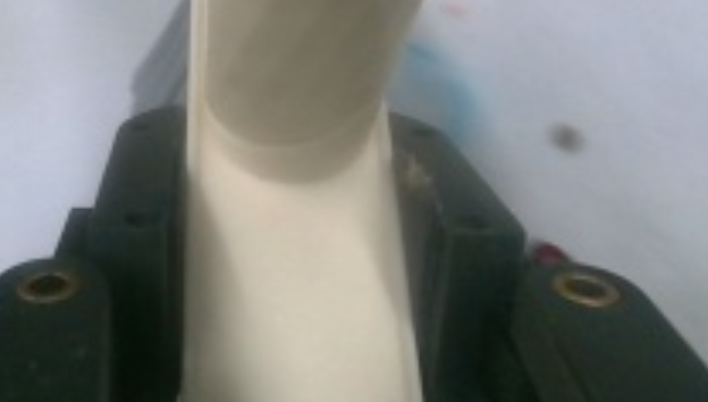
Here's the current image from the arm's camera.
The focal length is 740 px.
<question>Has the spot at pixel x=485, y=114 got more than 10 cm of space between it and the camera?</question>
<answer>Yes</answer>
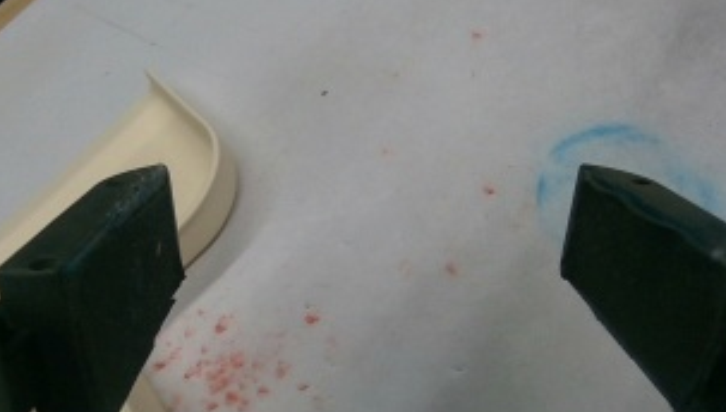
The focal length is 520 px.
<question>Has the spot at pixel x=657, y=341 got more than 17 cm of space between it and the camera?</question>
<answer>No</answer>
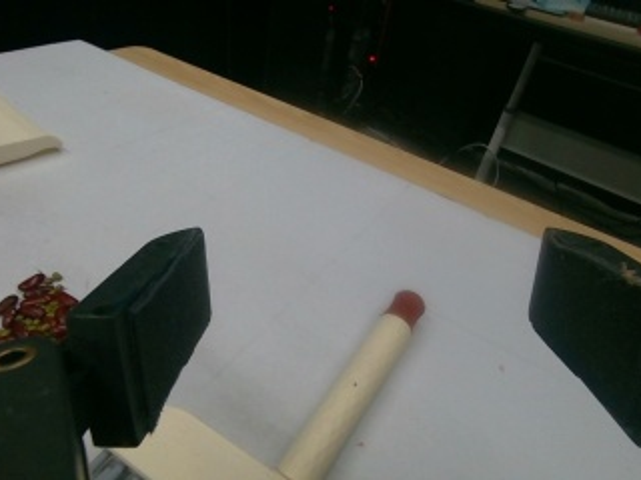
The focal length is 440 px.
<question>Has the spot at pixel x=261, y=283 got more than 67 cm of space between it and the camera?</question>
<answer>No</answer>
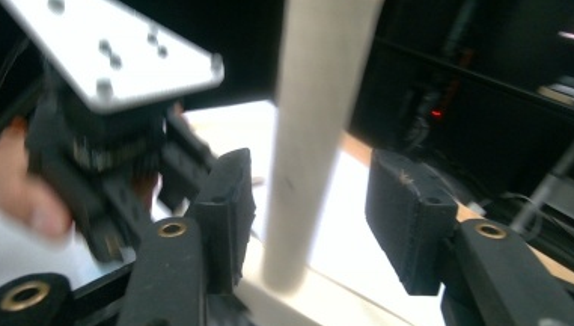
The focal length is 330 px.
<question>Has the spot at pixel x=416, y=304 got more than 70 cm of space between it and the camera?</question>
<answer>No</answer>
